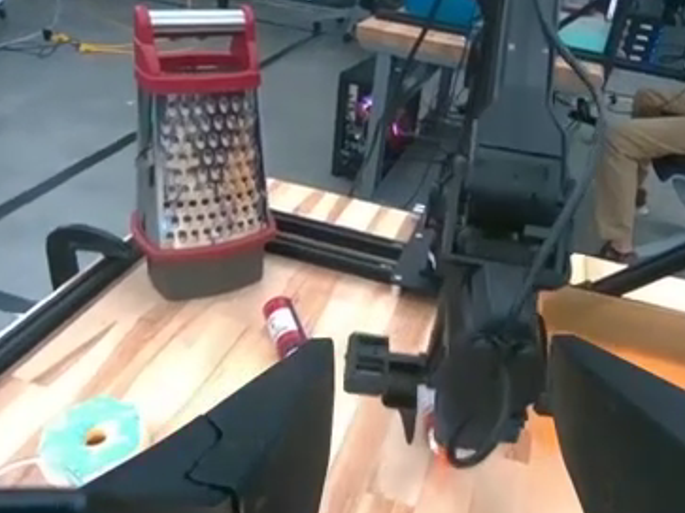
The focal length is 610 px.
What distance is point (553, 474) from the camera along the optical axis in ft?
1.791

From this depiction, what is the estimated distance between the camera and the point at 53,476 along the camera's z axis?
0.498m

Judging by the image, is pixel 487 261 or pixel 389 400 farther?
pixel 389 400

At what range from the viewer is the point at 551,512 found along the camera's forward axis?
20.21 inches

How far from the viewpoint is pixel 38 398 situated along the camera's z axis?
23.16 inches

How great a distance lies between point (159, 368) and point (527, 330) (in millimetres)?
412

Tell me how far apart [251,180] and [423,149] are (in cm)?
244.2

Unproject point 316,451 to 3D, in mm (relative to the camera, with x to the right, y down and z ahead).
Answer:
(-4, 28, 88)

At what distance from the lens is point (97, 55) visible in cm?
424.6

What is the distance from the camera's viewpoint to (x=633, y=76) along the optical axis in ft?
7.381

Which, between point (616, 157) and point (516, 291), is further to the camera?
point (616, 157)

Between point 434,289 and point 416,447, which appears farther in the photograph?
point 434,289

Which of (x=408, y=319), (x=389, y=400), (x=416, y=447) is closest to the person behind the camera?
(x=389, y=400)

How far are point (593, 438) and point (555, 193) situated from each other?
1.004ft

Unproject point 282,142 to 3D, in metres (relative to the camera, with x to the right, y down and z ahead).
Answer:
(-0.297, -0.578, 3.127)

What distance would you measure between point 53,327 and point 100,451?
0.214m

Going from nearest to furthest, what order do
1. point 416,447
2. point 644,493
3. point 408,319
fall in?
point 644,493, point 416,447, point 408,319

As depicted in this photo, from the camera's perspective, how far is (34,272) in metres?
2.196

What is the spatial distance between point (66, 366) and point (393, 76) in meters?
1.783

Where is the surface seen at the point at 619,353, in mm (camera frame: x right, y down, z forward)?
(320, 112, 680)

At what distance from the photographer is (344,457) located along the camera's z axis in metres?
0.551

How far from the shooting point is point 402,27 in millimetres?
2141

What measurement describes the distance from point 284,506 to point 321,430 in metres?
0.019
